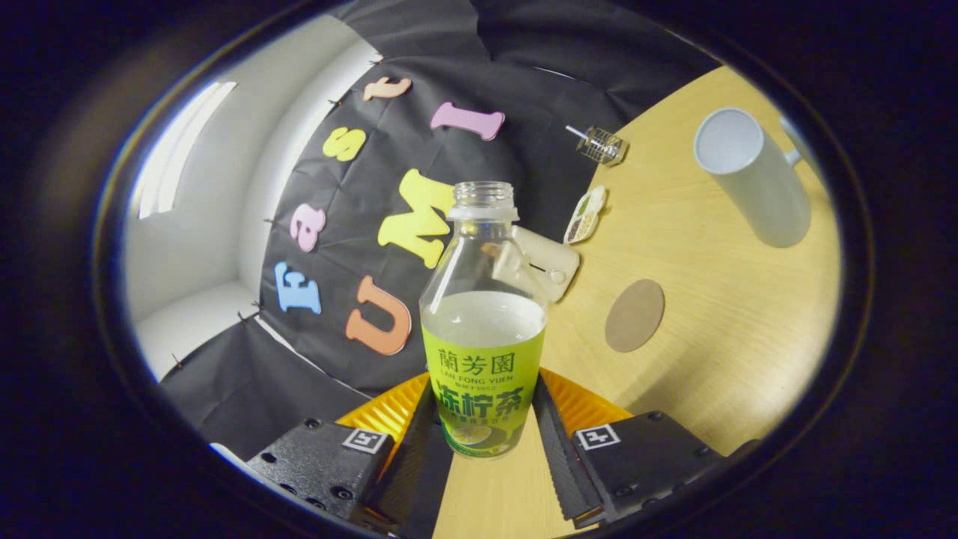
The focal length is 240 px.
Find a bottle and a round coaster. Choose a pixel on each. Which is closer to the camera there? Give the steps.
Bottle: at (483, 302), depth ≈ 9.4 cm
Round coaster: at (637, 309), depth ≈ 27.6 cm
Comparison: 9.4 < 27.6
Closer to the camera: bottle
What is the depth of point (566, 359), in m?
0.398
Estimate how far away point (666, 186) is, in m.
0.294
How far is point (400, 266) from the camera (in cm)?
85.7
